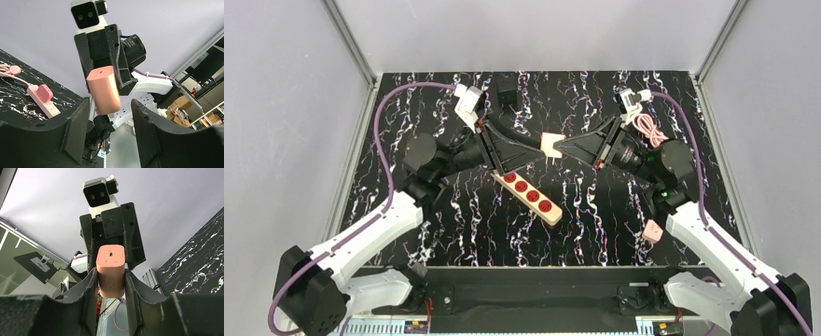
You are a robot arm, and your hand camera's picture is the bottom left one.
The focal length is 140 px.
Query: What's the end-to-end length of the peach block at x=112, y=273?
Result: 2.2 inches
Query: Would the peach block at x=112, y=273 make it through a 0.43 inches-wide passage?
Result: No
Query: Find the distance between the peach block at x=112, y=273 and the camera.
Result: 5.0 inches
